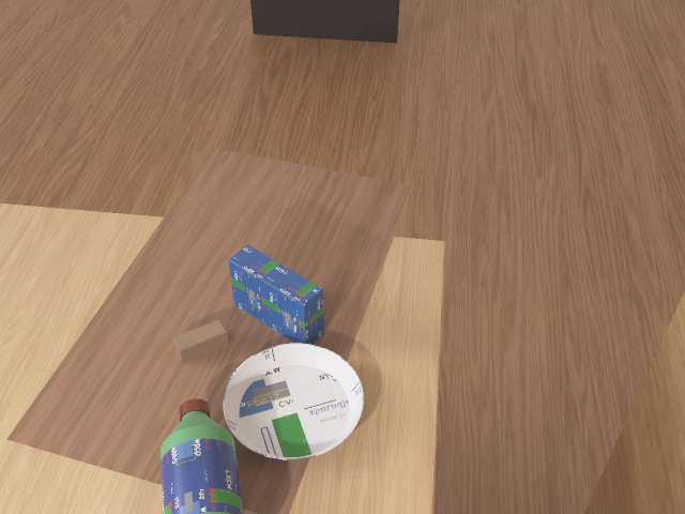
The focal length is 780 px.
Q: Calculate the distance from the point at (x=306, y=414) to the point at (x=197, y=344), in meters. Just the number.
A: 0.146
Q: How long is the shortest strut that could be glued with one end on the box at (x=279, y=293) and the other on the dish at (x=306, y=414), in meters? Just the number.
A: 0.007
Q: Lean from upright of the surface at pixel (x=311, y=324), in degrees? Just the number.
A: 0
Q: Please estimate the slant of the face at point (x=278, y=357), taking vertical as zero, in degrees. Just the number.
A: 34
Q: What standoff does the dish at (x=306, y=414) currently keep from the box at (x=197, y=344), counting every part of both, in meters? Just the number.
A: 0.045
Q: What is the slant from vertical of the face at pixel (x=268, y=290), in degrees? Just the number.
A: 1
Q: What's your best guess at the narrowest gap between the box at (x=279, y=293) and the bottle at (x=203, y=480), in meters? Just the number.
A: 0.134
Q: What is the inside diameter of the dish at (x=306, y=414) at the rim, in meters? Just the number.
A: 0.142
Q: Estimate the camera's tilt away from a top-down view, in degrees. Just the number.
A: 46
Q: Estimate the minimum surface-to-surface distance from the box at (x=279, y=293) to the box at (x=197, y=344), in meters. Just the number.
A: 0.039
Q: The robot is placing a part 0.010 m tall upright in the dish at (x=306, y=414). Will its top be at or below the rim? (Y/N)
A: Y.
